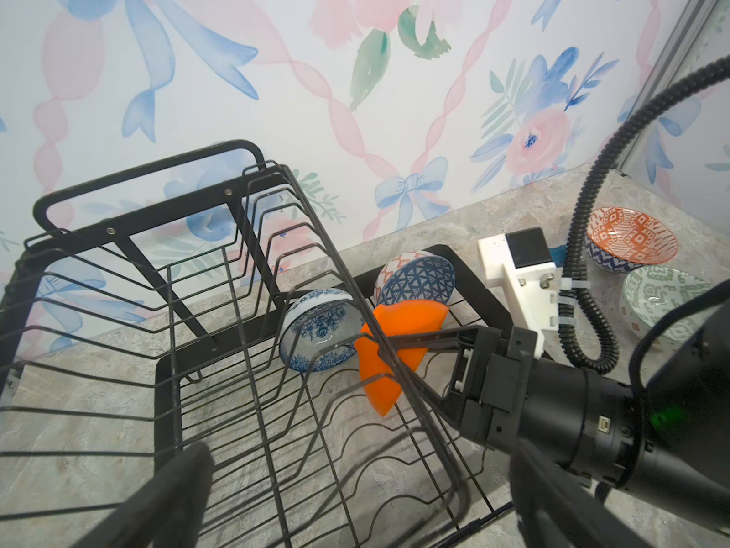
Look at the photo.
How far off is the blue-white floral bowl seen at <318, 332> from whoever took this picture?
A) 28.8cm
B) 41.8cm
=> B) 41.8cm
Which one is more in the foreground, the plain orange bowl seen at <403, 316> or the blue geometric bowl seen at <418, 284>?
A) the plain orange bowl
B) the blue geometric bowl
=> A) the plain orange bowl
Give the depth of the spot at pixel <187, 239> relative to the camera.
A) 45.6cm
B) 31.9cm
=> A) 45.6cm
